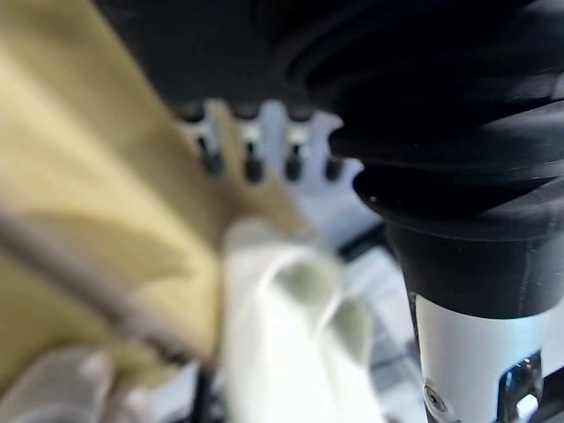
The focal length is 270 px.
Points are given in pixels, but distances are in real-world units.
Between the spot at pixel (509, 358) and the spot at pixel (310, 56), the distance is 4 in.
Between the spot at pixel (220, 160) and the spot at pixel (454, 320), the distance is 5 in.
Between the spot at pixel (442, 352) and the spot at pixel (26, 141), the distance is 10 in.
The estimated depth of the spot at pixel (220, 160) from the camera is 6 in.
The spot at pixel (26, 141) has a depth from the camera of 7 in.
The distance between the camera and the spot at pixel (454, 320) comes out to 3 in.
Between the spot at pixel (310, 56) and the spot at pixel (442, 352), the one that lies farther from the camera is the spot at pixel (442, 352).
Relative to the camera, the spot at pixel (425, 369) sits at a depth of 4 in.
